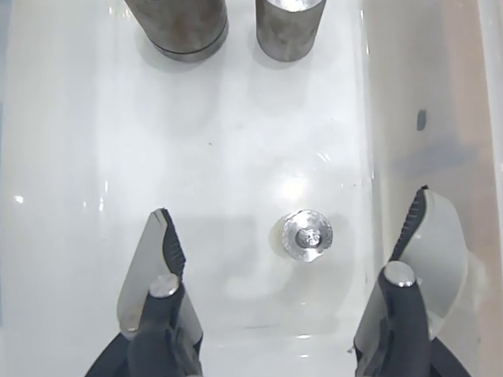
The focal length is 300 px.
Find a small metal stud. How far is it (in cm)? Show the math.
Pixel: (306, 236)
Edge pixels: (283, 248), (328, 220)
Apparent size = √((328 − 283)² + (248 − 220)²) = 53 px
Actual size ≈ 2.5 cm
Distance = focal length × actual size / apparent size = 300 × 2.5 / 53 = 14.2 cm
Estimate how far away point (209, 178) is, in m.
0.19
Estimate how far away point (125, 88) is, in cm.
18.2
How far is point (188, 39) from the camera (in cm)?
16.3
